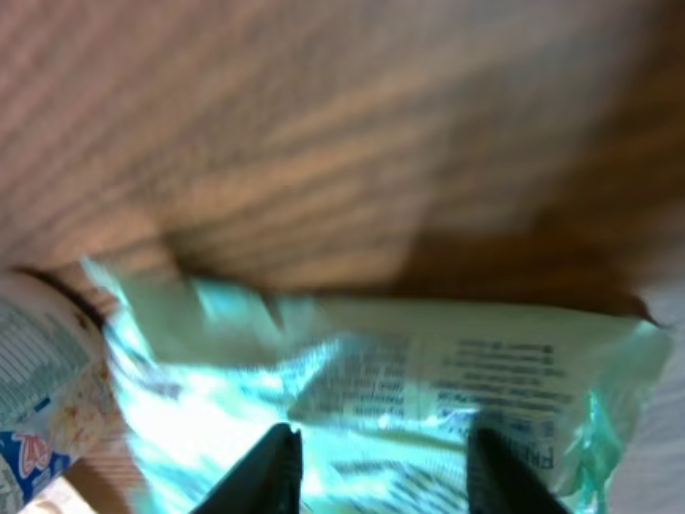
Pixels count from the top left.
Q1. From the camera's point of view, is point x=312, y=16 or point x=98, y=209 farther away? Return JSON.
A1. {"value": "point x=98, y=209"}

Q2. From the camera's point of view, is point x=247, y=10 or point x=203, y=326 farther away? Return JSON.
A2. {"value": "point x=203, y=326"}

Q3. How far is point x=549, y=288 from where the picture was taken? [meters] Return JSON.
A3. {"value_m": 0.099}

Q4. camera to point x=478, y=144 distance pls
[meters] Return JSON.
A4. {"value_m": 0.093}

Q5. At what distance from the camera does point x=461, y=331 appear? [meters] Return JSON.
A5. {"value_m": 0.103}

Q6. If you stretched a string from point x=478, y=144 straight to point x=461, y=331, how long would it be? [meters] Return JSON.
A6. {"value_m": 0.038}

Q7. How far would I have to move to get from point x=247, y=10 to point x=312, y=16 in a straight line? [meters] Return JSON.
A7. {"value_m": 0.014}

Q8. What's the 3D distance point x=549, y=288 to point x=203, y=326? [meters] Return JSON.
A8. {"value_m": 0.092}

